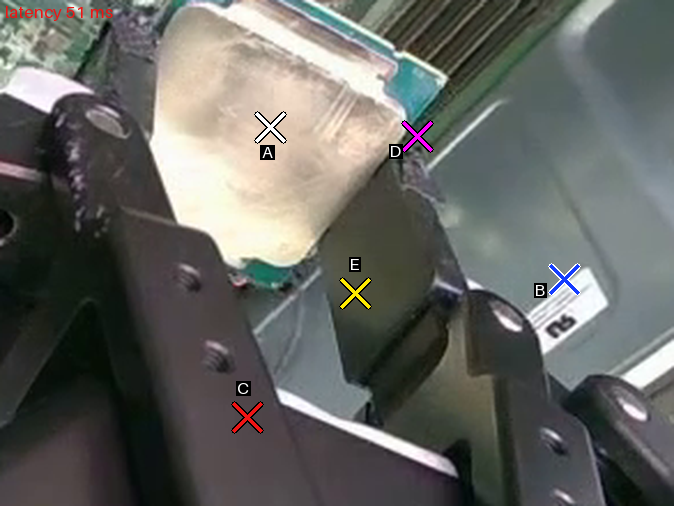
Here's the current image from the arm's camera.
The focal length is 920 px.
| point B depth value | 28 cm. |
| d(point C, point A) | 8 cm. |
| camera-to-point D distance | 36 cm. |
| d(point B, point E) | 14 cm. |
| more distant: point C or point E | Point E. |
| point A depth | 14 cm. |
